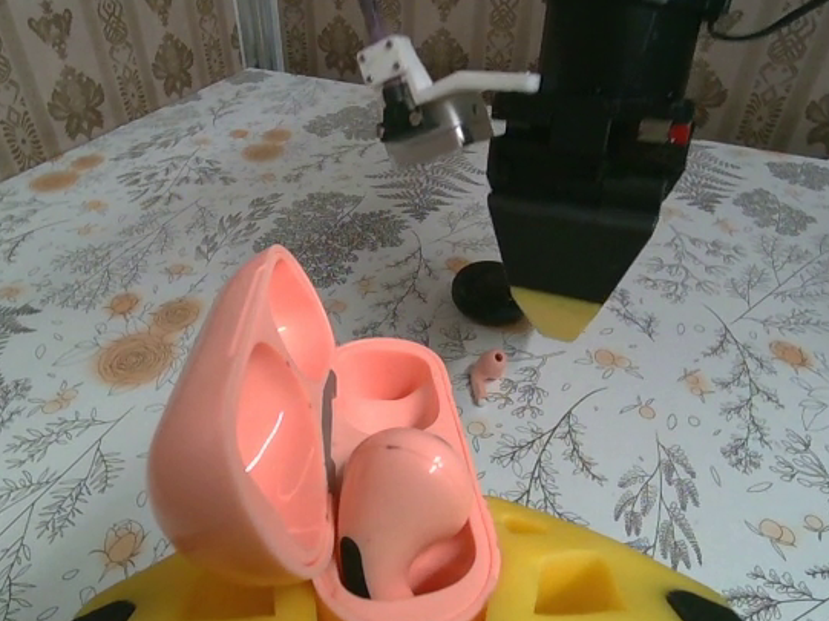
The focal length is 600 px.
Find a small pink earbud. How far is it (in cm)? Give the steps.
Position in the image: (405, 494)
Edge pixels: (339, 503), (462, 527)
Apparent size = √((462 − 339)² + (527 − 503)²) = 125 px
True size ≈ 1.4 cm
Distance = focal length × true size ÷ apparent size = 600 × 1.4 ÷ 125 = 6.7 cm
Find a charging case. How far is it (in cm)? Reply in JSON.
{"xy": [241, 459], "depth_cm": 5.2}
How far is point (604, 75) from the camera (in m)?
0.21
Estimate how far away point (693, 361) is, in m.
0.34
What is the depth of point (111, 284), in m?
0.40
